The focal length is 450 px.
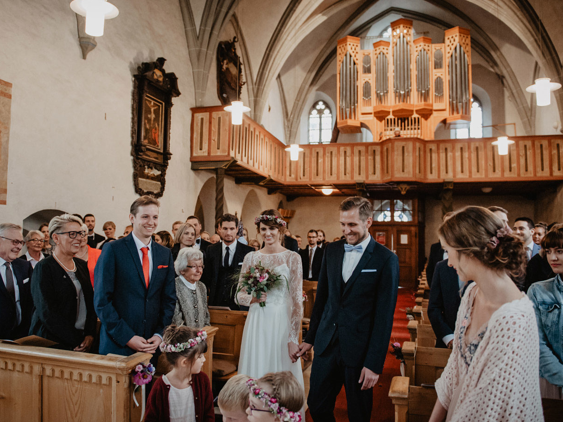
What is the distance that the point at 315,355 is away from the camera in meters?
2.80

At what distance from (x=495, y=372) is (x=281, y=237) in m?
2.46

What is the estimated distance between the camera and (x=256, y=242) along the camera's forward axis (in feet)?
28.9

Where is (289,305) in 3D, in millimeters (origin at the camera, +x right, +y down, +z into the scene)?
(62, 753, 3605)

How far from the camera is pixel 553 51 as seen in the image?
1073 centimetres

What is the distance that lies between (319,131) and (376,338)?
1598cm

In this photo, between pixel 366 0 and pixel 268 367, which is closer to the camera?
pixel 268 367

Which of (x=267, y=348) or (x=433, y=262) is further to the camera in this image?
(x=433, y=262)

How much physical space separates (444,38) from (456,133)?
11.6ft

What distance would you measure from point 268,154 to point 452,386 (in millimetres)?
11047

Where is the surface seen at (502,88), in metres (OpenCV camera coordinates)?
(7.89, -4.37, 16.14)

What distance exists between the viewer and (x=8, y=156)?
560 centimetres

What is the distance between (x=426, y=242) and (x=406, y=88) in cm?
547

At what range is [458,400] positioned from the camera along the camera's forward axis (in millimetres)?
1614

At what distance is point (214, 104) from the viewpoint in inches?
442

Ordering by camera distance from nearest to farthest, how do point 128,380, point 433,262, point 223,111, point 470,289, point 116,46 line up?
point 470,289 < point 128,380 < point 433,262 < point 116,46 < point 223,111

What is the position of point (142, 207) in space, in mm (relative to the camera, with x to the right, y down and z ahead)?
(-961, -26, 3068)

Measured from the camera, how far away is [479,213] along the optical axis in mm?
1636

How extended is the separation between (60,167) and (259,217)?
13.8 ft

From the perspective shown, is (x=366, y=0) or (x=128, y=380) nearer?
(x=128, y=380)

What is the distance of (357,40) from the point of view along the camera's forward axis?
14.5 metres

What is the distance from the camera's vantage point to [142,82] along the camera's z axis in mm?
8176

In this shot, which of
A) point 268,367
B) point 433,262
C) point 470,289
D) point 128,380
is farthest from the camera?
point 433,262
